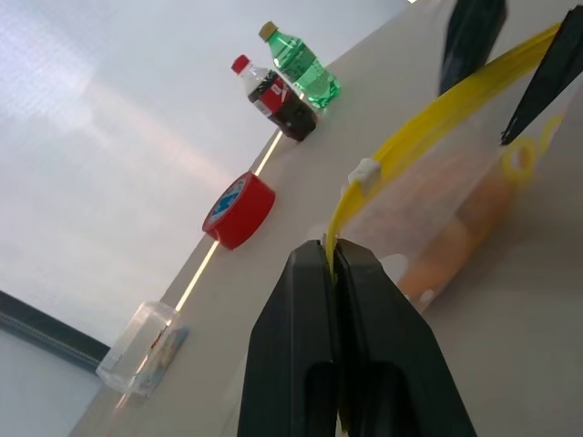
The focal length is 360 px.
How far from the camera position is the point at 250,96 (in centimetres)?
58.4

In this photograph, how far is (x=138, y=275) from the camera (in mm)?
814

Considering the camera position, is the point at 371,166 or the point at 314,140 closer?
the point at 371,166

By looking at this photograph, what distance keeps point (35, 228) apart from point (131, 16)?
504 mm

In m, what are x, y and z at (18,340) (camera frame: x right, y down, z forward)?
(-0.531, 0.238, 0.696)

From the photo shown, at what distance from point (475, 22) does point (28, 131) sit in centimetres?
84.3

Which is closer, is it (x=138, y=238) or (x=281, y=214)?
(x=281, y=214)

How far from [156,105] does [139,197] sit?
0.22 m

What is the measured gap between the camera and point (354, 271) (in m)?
0.07

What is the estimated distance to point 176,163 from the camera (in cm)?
86.3

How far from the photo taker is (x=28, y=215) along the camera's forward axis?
0.72 metres

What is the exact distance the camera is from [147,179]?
0.83m

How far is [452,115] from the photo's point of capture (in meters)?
0.12

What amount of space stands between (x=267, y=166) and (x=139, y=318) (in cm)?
34.4

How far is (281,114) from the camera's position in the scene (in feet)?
1.90

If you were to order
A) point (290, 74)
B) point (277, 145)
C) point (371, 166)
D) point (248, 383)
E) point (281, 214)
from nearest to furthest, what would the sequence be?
point (248, 383) < point (371, 166) < point (281, 214) < point (290, 74) < point (277, 145)

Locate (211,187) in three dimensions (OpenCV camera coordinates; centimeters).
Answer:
(-19.9, -8.1, 90.6)

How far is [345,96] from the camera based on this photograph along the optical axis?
0.56 metres

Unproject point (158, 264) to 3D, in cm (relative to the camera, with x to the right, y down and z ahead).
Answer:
(-30.7, 10.5, 83.6)

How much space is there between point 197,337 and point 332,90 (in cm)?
43.5

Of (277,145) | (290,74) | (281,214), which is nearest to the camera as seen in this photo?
(281,214)

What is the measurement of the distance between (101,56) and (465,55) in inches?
33.80

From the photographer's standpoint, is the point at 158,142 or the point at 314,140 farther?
the point at 158,142
